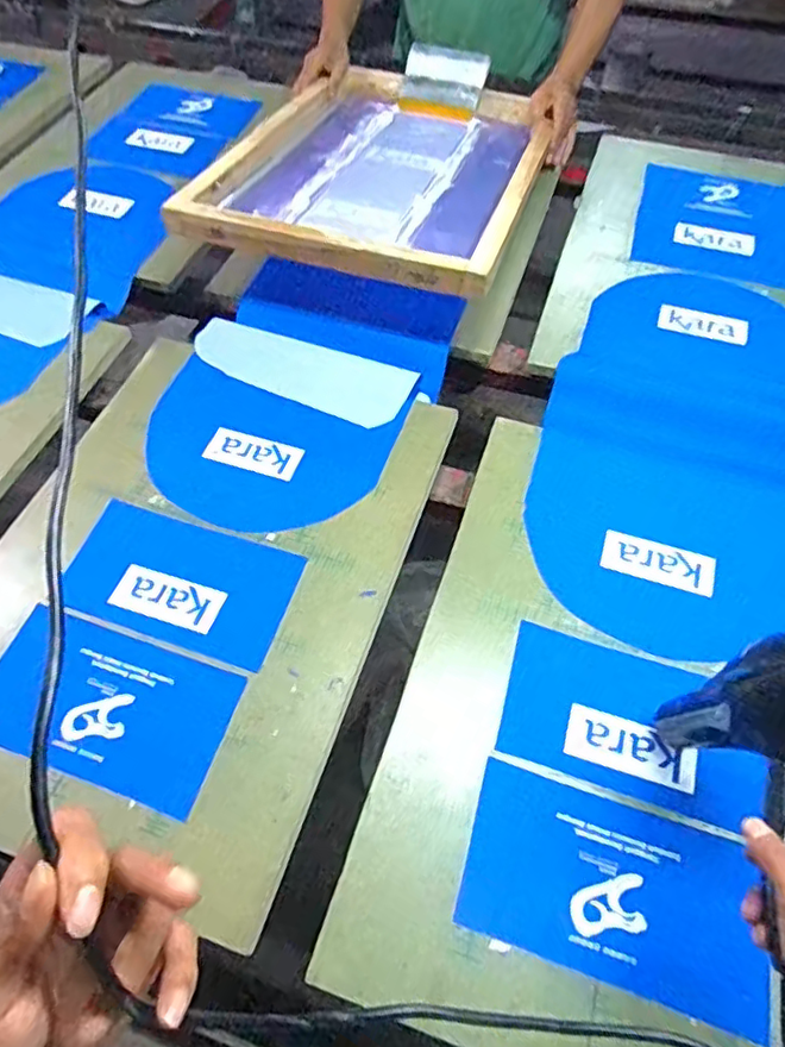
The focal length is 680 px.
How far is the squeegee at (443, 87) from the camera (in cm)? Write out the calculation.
Opposite edges: (403, 75), (482, 89)
Physical size ≈ 15.0 cm
Size in the image = √((482 - 403)² + (89 - 75)²) = 80 px
Depth = focal length × physical size / size in the image = 680 × 15.0 / 80 = 127.5 cm
